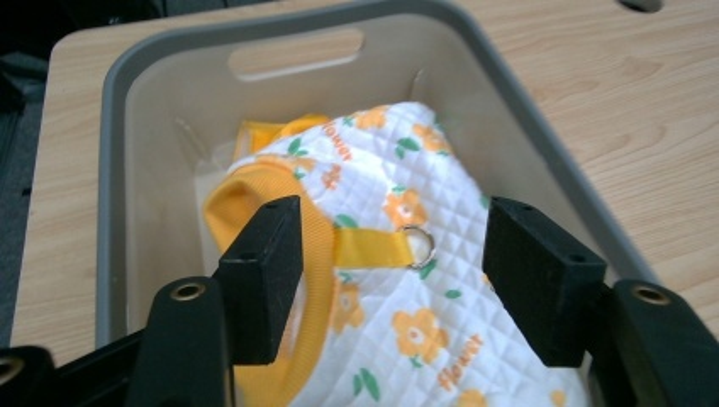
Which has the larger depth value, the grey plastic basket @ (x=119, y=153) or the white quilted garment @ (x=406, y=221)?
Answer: That's the white quilted garment.
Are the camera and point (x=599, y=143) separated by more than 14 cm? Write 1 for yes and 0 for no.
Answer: 1
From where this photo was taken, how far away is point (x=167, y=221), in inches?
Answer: The depth is 7.4 in.
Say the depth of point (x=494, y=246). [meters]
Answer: Roughly 0.098 m.
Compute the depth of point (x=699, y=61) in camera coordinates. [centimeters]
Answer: I'd say 32.6 cm.
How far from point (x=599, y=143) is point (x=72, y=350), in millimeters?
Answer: About 371 mm.
